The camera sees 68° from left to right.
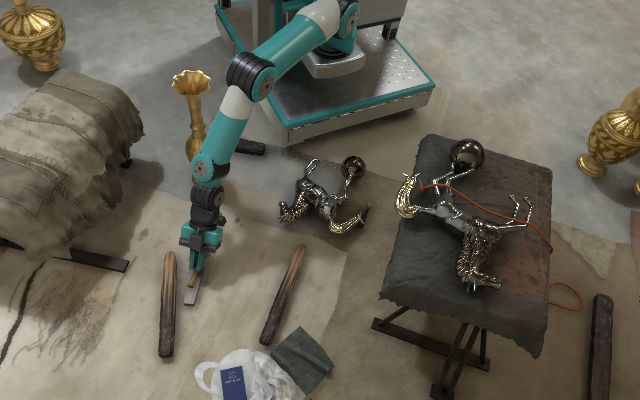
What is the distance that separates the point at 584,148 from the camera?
1693 millimetres

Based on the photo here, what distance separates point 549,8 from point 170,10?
1691mm

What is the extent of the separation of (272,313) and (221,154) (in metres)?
0.415

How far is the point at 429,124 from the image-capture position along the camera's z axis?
1679 mm

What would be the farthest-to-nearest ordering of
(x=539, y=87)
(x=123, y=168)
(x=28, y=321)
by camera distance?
(x=539, y=87), (x=123, y=168), (x=28, y=321)

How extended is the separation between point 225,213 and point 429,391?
0.725m

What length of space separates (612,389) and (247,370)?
91.8 centimetres

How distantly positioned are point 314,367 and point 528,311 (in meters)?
0.507

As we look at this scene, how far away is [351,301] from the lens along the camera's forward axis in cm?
126.7

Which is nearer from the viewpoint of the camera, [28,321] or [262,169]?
[28,321]

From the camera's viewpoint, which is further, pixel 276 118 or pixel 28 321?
pixel 276 118

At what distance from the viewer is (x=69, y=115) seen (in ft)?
3.817

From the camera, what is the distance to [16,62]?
1650mm

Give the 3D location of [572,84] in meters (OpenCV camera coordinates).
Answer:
(1.006, -0.460, 1.895)

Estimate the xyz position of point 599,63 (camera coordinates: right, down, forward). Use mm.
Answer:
(1172, -572, 1994)

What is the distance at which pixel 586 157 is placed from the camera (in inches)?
63.86

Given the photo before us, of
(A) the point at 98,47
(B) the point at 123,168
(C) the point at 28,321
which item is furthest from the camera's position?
(A) the point at 98,47

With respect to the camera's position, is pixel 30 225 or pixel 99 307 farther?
pixel 99 307

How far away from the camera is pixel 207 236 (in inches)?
46.79

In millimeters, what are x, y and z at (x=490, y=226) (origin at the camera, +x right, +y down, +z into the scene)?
(374, 58, 1043)

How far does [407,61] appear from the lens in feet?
5.395

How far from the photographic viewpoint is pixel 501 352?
4.032 ft

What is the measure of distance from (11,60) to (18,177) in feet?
2.792
